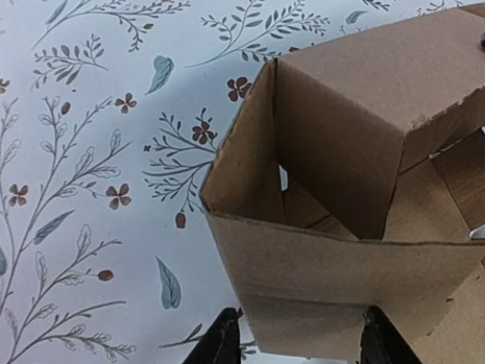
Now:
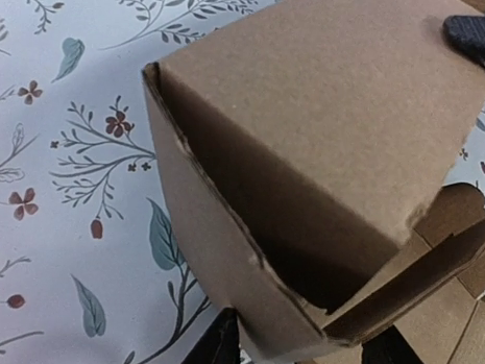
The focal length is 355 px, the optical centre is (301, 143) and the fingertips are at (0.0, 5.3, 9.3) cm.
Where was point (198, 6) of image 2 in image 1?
[275, 27]
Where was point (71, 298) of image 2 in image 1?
[153, 276]
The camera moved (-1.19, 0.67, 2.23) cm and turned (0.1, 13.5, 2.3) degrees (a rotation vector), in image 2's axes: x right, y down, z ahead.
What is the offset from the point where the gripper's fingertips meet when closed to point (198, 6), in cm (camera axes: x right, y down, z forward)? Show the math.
In image 1: (275, 27)
Lens distortion: too large to triangulate
Depth by eye ≈ 20.0 cm
Right of the camera ≈ -6.3 cm
Down from the camera ≈ -8.3 cm
Offset = (right, down, depth) − fingertips = (-6.3, -8.3, 20.0) − (0.0, 5.3, 9.3) = (-6.3, -13.6, 10.7) cm
Would the fingertips close on that exact spot? no
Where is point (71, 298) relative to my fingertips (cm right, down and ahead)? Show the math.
In image 1: (153, 276)
Lens distortion: too large to triangulate
Depth by eye ≈ 11.5 cm
Right of the camera ≈ -9.4 cm
Down from the camera ≈ 6.4 cm
Offset = (right, down, depth) − fingertips = (-9.4, 6.4, 11.5) − (0.0, 5.3, 9.3) = (-9.4, 1.1, 2.2) cm
Would the fingertips close on that exact spot? no
